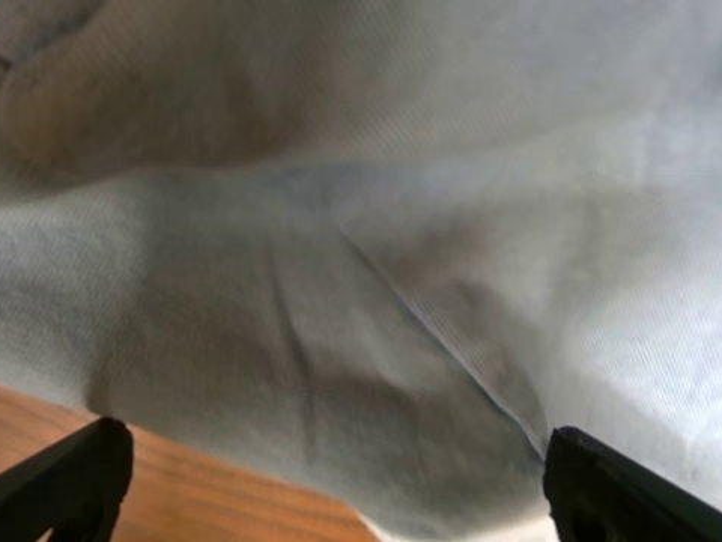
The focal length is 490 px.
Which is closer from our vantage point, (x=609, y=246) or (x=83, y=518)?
(x=83, y=518)

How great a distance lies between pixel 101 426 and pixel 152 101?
2.34 inches

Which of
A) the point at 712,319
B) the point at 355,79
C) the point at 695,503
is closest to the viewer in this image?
the point at 695,503

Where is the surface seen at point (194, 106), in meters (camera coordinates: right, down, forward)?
(-0.031, -0.030, 0.089)

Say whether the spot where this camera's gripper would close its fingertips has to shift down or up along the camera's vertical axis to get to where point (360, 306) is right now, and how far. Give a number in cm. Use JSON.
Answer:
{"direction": "up", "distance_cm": 2.7}

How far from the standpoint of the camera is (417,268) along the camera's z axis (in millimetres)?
103

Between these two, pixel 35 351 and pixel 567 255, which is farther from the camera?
pixel 567 255

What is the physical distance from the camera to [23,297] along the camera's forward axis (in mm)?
80

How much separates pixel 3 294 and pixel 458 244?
84 millimetres

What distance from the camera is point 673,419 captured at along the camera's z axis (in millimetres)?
126

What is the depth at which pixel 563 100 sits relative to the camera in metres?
0.089

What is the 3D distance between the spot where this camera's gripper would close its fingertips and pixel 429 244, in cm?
4.4

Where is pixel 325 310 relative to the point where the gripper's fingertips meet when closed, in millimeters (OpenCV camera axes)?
(-2, -26, 3)

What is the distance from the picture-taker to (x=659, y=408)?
12.5 centimetres

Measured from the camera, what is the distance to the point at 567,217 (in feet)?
0.329

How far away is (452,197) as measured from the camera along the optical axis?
9.8 cm

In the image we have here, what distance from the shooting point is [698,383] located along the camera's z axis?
0.396 ft

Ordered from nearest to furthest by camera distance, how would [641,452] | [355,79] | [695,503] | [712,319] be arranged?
[695,503] < [355,79] < [712,319] < [641,452]

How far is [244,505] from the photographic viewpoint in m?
0.145

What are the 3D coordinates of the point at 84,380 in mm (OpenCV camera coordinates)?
(-49, 19, 85)

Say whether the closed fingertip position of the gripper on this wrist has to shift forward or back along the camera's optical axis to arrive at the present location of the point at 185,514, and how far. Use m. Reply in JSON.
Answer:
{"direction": "forward", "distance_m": 0.052}

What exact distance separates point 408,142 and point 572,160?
1.24 inches

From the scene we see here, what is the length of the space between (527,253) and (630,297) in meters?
0.026

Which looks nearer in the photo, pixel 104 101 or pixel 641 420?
pixel 104 101

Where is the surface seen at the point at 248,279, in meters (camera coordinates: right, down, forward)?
(-0.022, 0.002, 0.093)

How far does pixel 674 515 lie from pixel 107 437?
88 millimetres

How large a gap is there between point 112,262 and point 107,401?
1.00 inches
